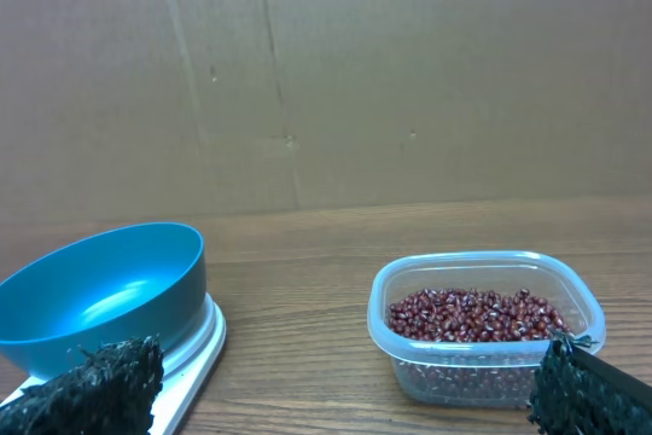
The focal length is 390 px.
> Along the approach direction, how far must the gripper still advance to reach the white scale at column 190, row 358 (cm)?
17.6
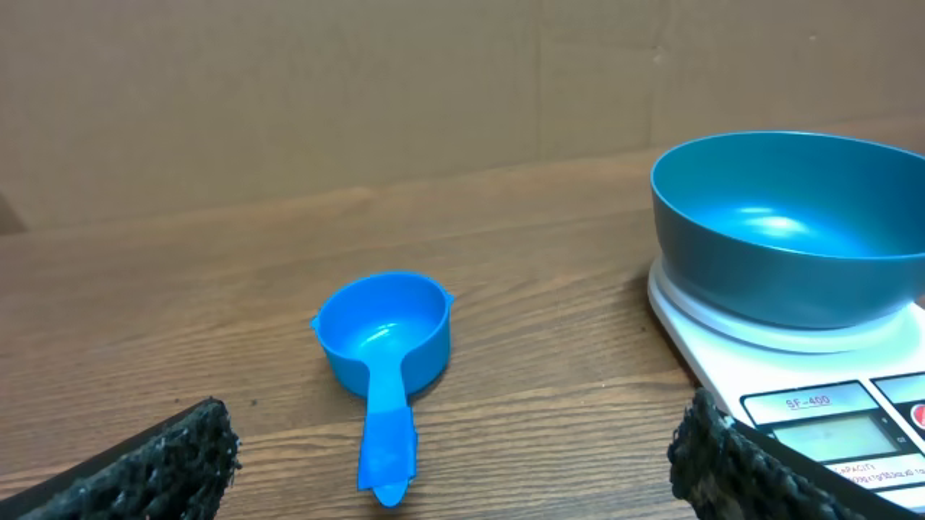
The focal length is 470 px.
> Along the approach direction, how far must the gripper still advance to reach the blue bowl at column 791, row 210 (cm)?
25.7
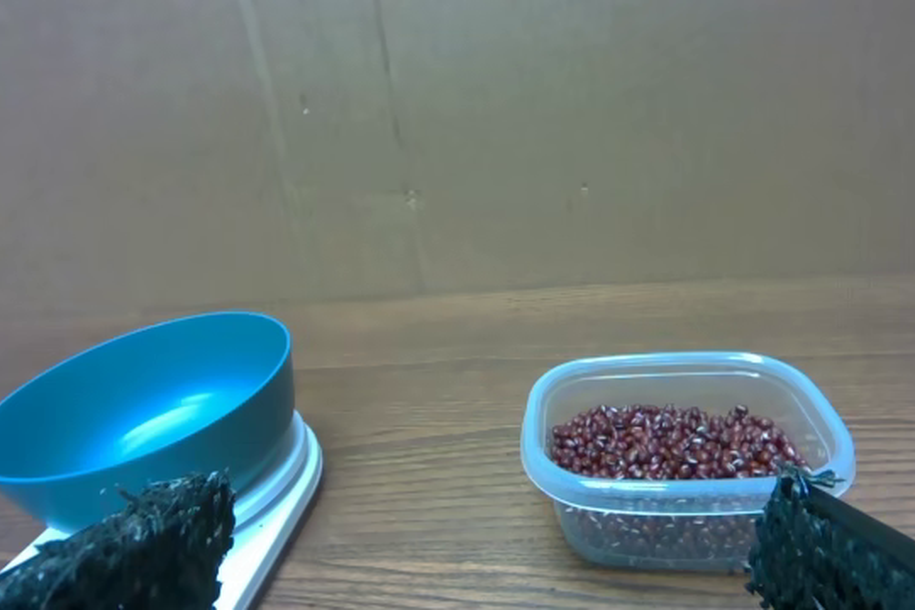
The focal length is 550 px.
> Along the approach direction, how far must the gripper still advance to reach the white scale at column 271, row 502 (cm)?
17.6
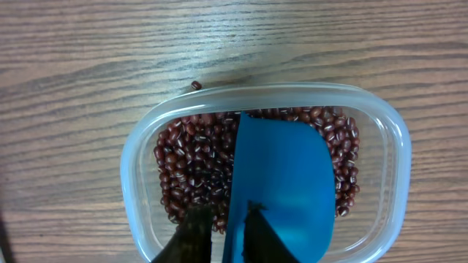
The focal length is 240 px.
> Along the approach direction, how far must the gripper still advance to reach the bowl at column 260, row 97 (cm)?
4.3
